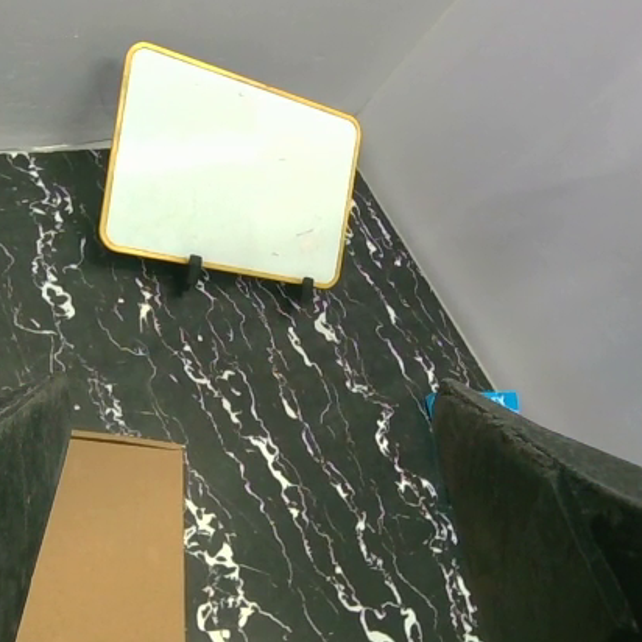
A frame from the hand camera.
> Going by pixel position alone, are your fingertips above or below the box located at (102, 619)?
above
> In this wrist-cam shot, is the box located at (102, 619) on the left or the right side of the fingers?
left
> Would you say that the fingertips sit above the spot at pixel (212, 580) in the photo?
yes
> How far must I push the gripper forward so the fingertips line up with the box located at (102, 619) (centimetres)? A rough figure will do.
3cm
